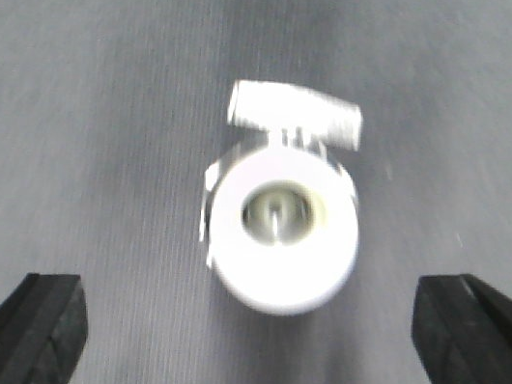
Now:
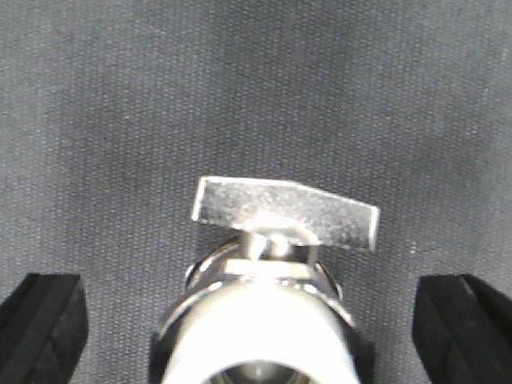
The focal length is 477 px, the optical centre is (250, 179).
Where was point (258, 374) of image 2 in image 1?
[289, 210]
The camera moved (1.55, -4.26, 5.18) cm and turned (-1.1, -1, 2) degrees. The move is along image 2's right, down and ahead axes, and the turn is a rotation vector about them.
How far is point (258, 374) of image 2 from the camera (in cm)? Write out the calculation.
Match in image 1: (289, 210)
Lens distortion: small
Without the rotation = (289, 210) rotated by (1.1, 1, -2) degrees = (298, 199)
Shift in y = 199 - 374 = -175 px
Pixels from centre = 199 - 179 = 20 px
Depth = (focal length * move down - pixels from centre * move ahead) / shift = (477 * (-4.26) - 20 * 5.18) / (-175) = (-2032.02 - 103.6) / (-175) = -2135.62 / (-175) = 12.2 cm
